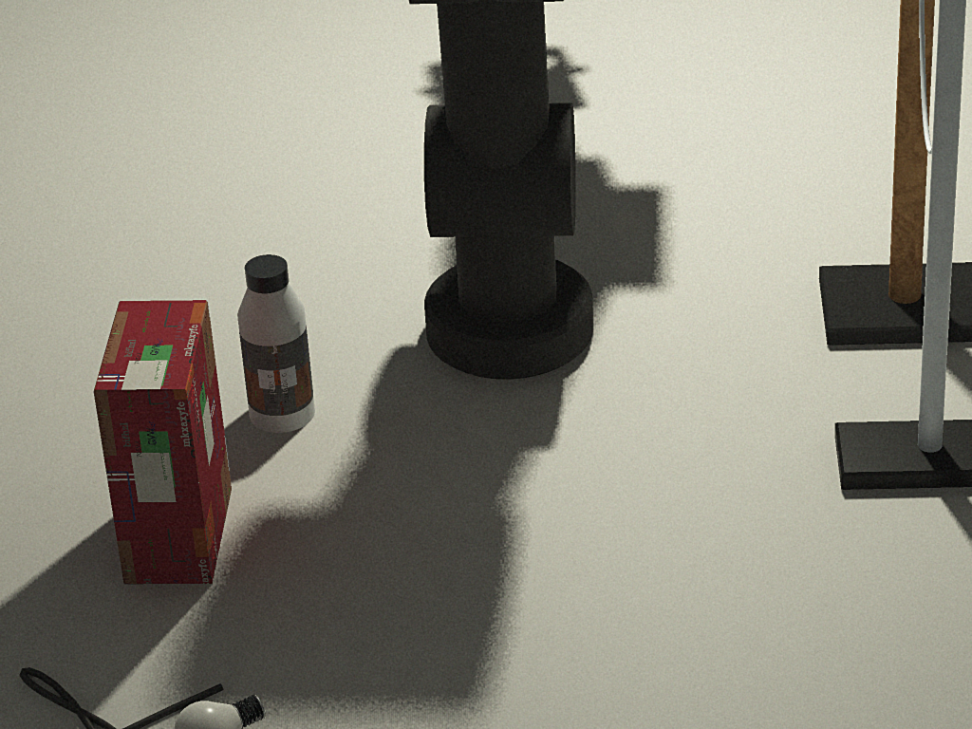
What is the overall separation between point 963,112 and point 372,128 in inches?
19.39

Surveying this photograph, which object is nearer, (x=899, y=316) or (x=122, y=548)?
(x=122, y=548)

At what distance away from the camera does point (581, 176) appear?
2296mm

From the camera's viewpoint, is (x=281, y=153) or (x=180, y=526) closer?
(x=180, y=526)

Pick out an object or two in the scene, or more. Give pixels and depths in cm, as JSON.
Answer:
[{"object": "bottle", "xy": [274, 348], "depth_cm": 198.5}]

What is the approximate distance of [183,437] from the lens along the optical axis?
182.1 centimetres

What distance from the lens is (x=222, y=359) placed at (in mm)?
2107

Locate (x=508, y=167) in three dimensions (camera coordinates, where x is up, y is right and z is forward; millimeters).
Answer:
(138, 16, 1986)

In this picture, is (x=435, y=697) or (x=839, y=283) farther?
(x=839, y=283)

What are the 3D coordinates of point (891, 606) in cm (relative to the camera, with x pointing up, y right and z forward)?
(-15.7, 26.3, 183.8)

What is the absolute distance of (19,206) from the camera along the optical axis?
7.545 ft

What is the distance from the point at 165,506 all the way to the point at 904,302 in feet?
1.934

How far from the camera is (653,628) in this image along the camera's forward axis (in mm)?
1831

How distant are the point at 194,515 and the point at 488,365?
29.6 centimetres

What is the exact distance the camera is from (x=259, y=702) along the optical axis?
1.753 metres

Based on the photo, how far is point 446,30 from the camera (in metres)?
1.927

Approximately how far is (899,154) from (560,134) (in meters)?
0.247

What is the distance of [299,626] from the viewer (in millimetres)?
1850
